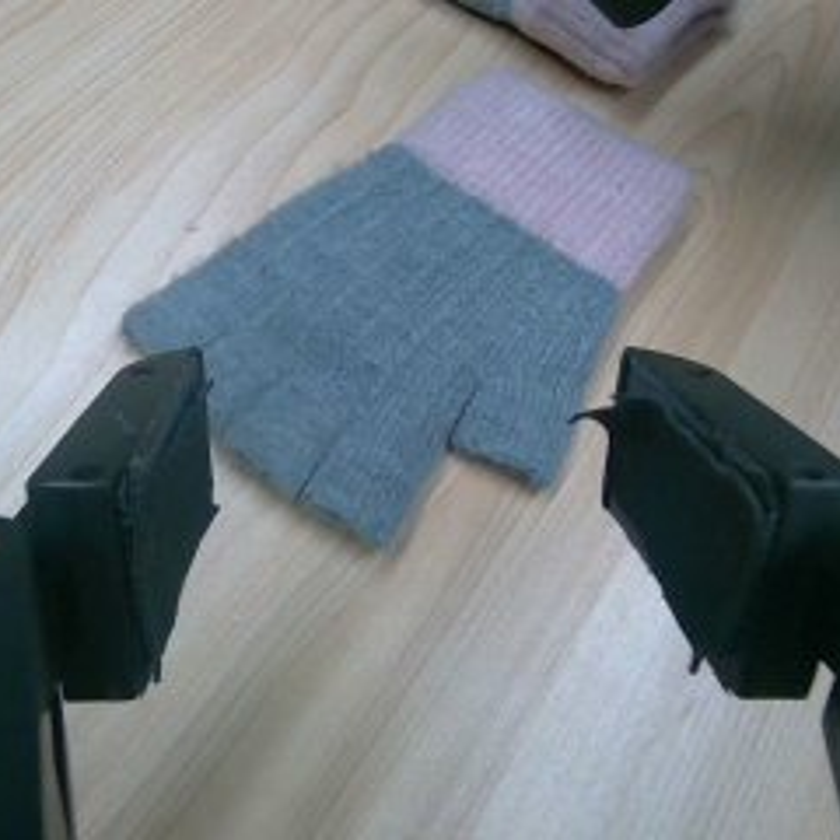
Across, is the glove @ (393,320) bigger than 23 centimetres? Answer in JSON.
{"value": false}
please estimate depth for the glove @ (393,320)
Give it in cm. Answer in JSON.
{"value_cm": 20}
